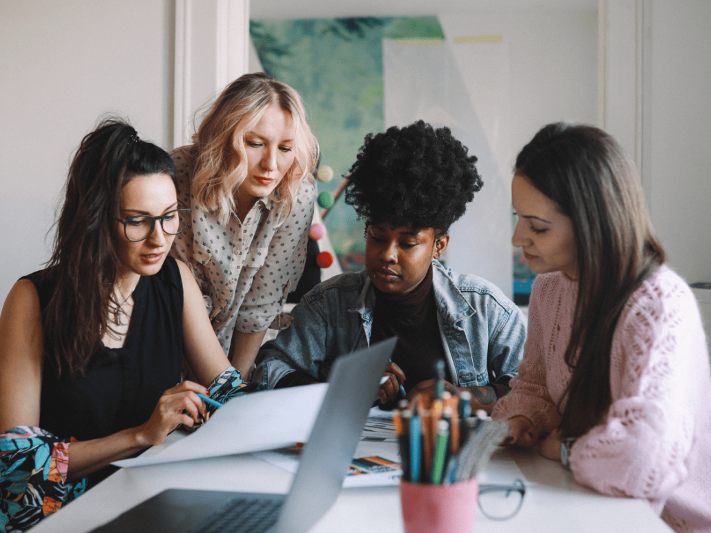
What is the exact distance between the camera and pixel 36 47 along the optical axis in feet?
7.64

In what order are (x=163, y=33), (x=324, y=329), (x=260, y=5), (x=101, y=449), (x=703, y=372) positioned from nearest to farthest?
1. (x=703, y=372)
2. (x=101, y=449)
3. (x=324, y=329)
4. (x=163, y=33)
5. (x=260, y=5)

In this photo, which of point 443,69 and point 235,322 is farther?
point 443,69

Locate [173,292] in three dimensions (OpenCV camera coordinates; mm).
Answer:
(-390, 56, 1383)

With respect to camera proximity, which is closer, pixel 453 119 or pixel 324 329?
pixel 324 329

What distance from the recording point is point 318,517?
679 mm

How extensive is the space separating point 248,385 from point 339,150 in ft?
9.80

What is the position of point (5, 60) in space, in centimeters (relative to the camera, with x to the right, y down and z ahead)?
(-126, -74, 233)

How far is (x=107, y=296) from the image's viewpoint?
1217 mm

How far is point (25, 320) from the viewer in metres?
1.15

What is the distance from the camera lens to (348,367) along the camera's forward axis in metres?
0.55

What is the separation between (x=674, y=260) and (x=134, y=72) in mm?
2024

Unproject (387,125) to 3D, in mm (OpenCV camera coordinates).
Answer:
(201, -878, 4009)

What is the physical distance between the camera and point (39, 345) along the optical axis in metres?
1.15

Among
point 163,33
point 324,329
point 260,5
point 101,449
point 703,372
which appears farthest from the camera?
point 260,5

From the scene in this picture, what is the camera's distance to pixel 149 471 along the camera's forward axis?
3.01 ft

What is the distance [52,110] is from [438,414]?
88.0 inches

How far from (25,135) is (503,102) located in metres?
2.74

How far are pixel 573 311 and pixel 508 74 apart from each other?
10.6 ft

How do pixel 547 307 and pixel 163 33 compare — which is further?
pixel 163 33

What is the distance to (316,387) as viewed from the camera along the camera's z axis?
100cm

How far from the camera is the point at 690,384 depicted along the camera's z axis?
2.76ft

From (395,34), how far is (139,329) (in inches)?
128
